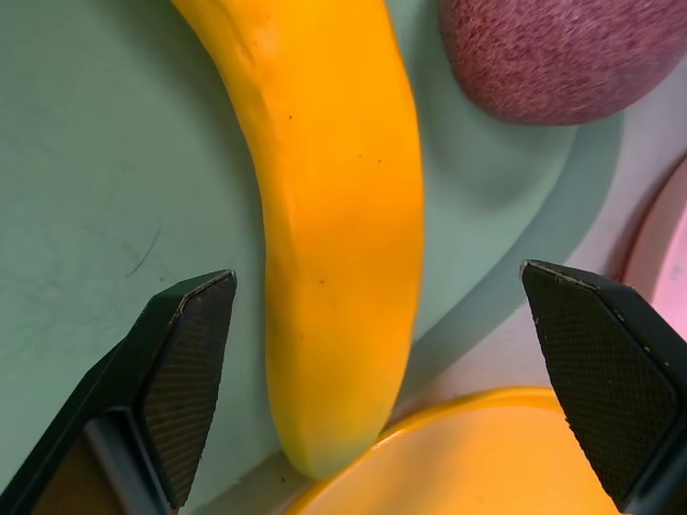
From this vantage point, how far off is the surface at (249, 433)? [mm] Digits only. 115
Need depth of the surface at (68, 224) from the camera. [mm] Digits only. 94
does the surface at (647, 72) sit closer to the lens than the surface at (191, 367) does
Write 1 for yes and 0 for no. 0
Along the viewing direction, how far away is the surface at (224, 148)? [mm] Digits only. 103
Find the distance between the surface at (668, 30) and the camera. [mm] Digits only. 87
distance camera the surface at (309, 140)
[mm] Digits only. 83
